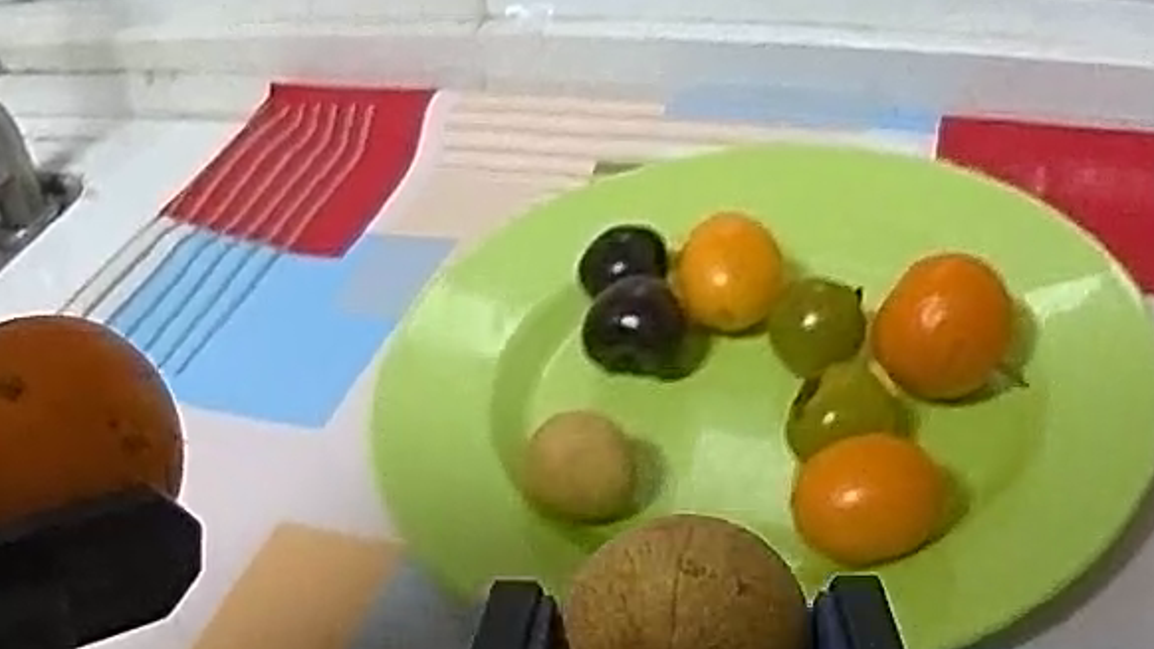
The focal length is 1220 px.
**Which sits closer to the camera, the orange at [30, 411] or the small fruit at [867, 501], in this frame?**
The orange.

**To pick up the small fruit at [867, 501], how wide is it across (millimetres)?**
37mm.

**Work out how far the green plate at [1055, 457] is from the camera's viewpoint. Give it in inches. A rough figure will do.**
12in.

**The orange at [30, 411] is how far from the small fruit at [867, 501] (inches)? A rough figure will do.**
7in.

